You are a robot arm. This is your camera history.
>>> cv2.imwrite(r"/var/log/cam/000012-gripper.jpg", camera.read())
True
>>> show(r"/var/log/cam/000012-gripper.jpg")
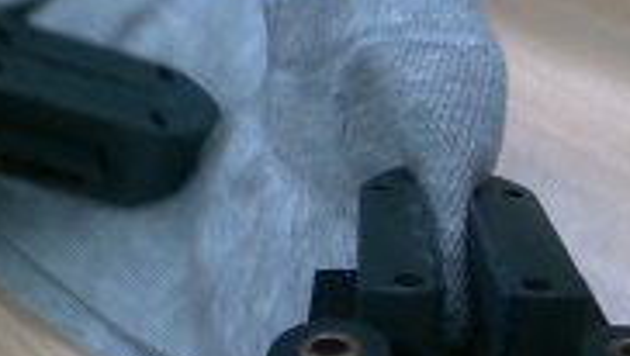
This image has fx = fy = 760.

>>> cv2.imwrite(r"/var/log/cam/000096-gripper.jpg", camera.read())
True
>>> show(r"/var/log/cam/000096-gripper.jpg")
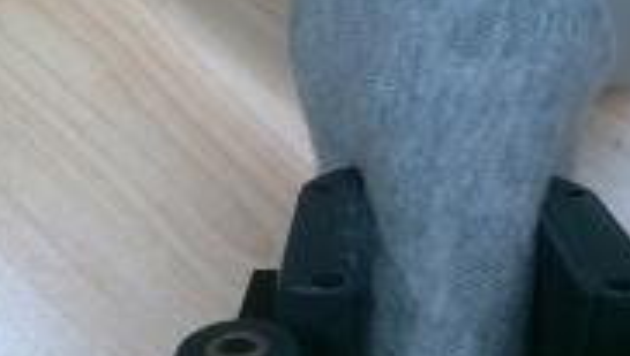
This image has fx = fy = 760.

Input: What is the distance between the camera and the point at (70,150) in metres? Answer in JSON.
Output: {"value_m": 0.20}
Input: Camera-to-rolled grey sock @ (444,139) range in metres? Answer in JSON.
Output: {"value_m": 0.09}
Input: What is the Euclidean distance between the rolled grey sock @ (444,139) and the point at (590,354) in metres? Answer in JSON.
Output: {"value_m": 0.03}
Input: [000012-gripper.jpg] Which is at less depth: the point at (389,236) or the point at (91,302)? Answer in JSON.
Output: {"value": "point at (389,236)"}
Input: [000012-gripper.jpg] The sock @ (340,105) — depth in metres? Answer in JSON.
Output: {"value_m": 0.10}
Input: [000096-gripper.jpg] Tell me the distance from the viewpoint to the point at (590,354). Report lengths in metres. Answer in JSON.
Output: {"value_m": 0.07}
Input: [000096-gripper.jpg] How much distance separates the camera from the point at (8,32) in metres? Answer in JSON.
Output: {"value_m": 0.21}
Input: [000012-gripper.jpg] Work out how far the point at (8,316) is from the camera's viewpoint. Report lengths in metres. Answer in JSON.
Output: {"value_m": 0.15}
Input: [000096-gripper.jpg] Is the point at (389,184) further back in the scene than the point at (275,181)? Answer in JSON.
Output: {"value": false}
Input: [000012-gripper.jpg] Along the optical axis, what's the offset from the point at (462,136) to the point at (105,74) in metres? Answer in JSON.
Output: {"value_m": 0.03}
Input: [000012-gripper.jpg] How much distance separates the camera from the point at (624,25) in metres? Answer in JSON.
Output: {"value_m": 0.15}
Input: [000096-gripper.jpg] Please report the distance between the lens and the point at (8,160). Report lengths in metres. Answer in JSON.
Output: {"value_m": 0.20}
